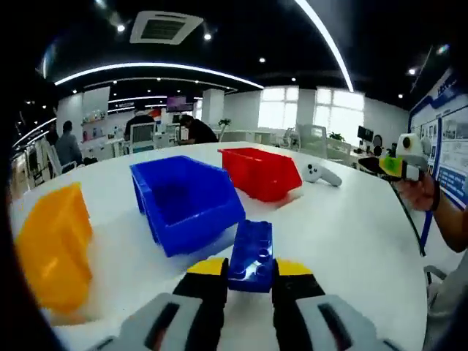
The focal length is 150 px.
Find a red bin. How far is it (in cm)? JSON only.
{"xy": [265, 175], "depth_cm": 28.4}
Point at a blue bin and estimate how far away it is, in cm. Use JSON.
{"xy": [187, 197], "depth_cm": 28.0}
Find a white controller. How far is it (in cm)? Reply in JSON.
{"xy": [312, 172], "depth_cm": 43.7}
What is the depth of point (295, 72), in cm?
313.0
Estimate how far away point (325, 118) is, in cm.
367.5
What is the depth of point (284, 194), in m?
0.318
